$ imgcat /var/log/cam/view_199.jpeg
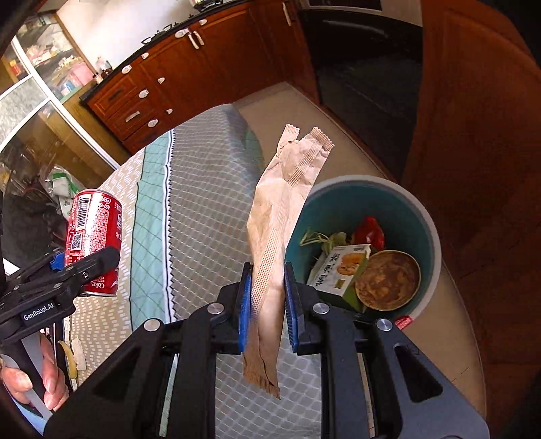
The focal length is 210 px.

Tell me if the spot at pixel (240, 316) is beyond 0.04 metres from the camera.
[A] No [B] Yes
B
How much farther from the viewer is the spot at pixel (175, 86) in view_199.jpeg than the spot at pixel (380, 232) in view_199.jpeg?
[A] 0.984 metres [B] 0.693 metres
B
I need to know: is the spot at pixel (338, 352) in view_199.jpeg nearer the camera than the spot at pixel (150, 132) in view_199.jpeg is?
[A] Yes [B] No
A
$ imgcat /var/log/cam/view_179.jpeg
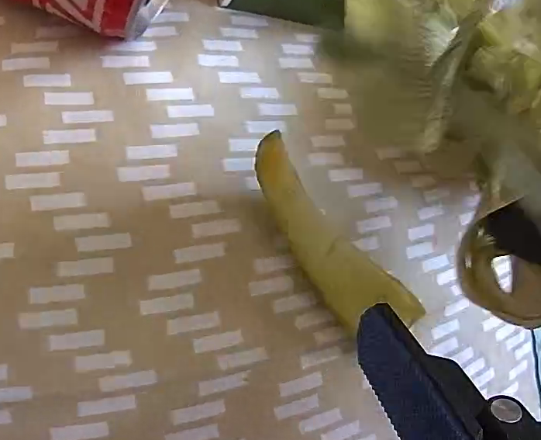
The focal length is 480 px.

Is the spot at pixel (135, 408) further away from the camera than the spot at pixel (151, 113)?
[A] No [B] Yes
A
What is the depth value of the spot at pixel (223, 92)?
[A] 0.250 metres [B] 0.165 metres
B
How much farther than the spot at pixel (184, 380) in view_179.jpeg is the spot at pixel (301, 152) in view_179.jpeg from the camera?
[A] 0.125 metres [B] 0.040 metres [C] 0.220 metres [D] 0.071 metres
B
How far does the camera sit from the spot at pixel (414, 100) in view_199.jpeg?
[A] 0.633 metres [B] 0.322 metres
B
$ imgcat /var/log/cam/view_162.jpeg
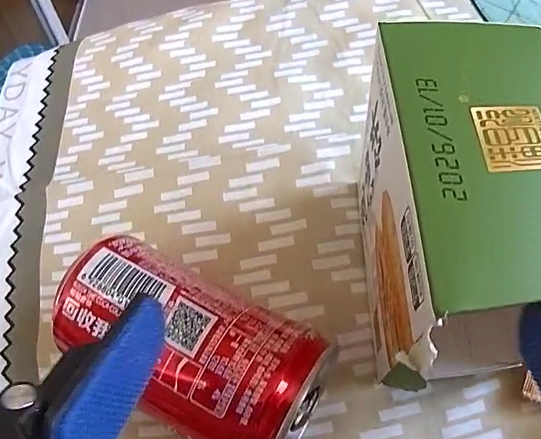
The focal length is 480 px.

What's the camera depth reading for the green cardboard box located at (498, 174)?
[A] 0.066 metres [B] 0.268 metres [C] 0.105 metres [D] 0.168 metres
C
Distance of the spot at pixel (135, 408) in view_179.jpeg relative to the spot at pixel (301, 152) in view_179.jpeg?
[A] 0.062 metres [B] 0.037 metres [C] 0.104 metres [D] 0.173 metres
C
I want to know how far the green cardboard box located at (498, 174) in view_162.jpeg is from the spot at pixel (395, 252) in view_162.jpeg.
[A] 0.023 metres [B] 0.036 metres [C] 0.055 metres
B
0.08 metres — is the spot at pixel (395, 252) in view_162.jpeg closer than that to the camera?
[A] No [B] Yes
A
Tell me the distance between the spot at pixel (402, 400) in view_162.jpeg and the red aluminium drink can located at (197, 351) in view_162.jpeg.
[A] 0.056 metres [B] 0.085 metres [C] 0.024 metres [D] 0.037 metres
B
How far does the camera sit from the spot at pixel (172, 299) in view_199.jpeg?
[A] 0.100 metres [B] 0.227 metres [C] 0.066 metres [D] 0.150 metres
B
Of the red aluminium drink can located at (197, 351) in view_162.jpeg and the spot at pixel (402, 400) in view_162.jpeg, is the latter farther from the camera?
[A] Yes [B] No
A
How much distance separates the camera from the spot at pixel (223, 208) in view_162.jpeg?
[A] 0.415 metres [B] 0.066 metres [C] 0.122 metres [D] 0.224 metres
D
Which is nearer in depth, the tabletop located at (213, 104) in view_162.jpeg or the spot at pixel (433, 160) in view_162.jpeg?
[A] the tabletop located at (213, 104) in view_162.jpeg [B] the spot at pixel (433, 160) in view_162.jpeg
B
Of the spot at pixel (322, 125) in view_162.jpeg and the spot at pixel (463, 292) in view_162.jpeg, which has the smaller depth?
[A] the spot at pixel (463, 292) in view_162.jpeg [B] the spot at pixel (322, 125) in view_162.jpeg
A
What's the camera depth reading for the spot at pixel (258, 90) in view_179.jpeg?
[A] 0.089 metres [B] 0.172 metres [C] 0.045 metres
B
